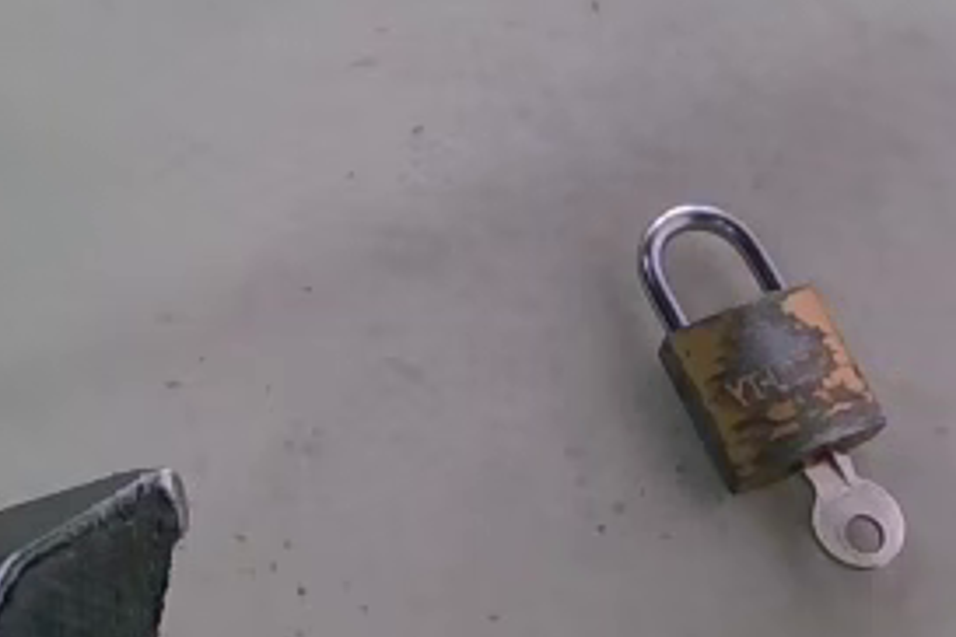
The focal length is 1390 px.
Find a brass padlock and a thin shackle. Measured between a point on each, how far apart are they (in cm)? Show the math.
Brass padlock: at (779, 397), depth ≈ 18.1 cm
Thin shackle: at (691, 218), depth ≈ 19.9 cm
Difference in the image plane ≈ 2.8 cm
Depth difference = 19.9 - 18.1 = 1.8 cm
Distance = √(difference in the image plane² + depth difference²) = √(2.8² + 1.8²) = 3.3 cm
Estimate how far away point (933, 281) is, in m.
0.201
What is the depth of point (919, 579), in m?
0.179
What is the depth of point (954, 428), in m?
0.190
